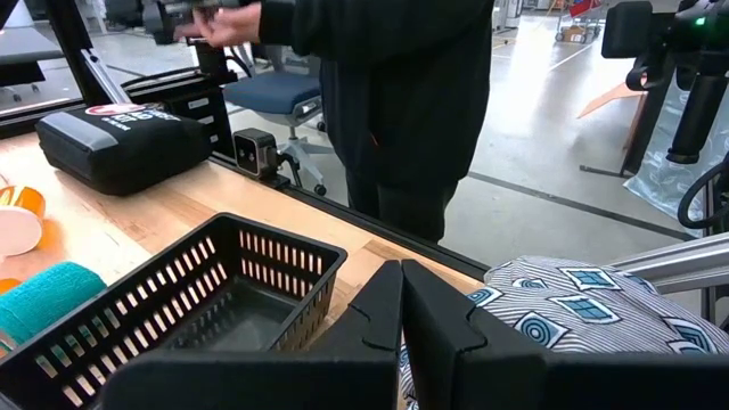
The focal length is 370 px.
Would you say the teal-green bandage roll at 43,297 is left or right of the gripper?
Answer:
Left.
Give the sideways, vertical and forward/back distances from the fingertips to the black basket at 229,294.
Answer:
4.5 in left, 3.9 in down, 5.5 in forward.
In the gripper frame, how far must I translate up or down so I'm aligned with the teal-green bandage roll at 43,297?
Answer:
2.8 in down.
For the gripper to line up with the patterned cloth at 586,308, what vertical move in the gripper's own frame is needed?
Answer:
2.0 in down.
